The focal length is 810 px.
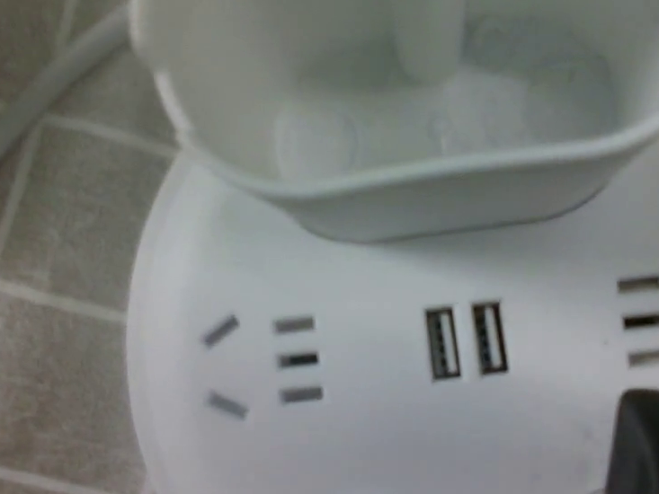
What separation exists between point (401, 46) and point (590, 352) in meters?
0.063

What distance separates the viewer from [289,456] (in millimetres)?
151

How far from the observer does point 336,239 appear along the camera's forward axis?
0.146 meters

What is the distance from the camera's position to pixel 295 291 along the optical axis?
0.152 m

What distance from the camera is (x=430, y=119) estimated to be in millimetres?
152

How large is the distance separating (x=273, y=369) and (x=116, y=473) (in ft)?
0.186

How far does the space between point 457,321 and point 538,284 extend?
16 millimetres

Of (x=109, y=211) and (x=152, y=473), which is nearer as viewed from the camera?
(x=152, y=473)

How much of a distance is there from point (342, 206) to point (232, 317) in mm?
53

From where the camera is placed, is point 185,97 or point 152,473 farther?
point 152,473

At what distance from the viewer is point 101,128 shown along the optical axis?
0.615 ft

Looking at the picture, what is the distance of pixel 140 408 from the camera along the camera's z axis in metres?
0.159

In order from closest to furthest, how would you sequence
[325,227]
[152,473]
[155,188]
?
1. [325,227]
2. [152,473]
3. [155,188]

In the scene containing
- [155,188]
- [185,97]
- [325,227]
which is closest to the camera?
[185,97]

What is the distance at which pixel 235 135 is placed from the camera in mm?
132

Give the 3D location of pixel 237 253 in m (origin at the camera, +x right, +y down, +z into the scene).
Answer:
(-0.017, 0.001, 0.154)

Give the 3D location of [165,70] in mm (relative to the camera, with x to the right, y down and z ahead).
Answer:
(-20, -22, 103)

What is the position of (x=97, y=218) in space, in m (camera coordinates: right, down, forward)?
(-0.052, -0.006, 0.187)

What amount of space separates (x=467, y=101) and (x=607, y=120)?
0.084 ft

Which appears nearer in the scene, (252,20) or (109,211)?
(252,20)

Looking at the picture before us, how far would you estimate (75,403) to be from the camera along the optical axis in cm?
18.7

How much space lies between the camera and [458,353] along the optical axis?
147 mm

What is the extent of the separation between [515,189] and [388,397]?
2.14 inches
